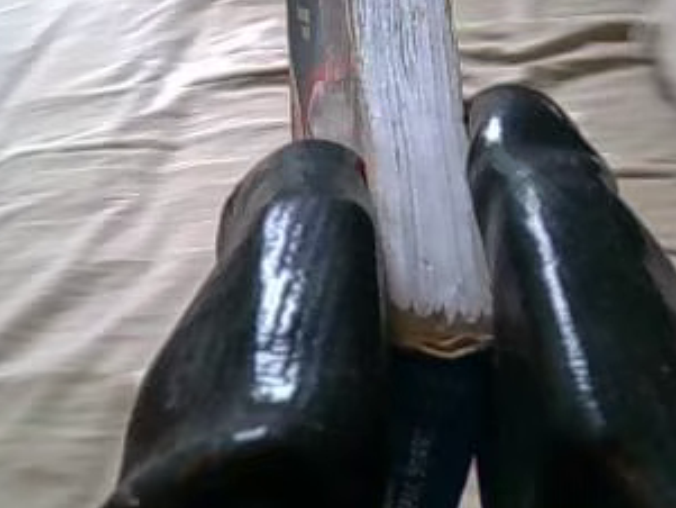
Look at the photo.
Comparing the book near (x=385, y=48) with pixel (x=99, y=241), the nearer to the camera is the book near (x=385, y=48).
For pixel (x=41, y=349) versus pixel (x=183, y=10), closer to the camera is pixel (x=41, y=349).
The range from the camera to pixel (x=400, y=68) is 0.09 metres.
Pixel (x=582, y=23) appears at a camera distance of 0.76 metres.
